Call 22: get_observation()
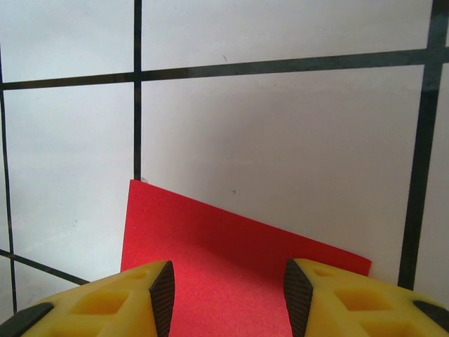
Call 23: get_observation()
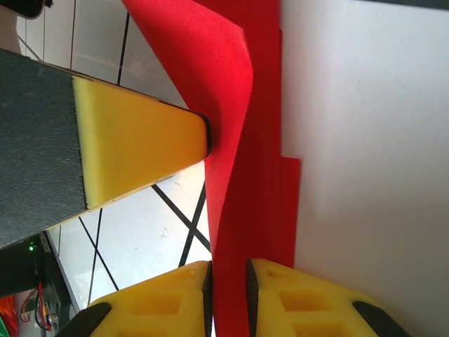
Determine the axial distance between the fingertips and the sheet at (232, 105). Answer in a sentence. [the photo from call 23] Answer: The sheet at (232, 105) lies ahead of the gripper tips, along the gripper axis, by 2.4 centimeters.
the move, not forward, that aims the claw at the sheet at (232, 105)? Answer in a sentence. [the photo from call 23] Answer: The alignment correction needed for the sheet at (232, 105) in the gripper frame is 0.0 centimeters to the right and 5.1 centimeters up.
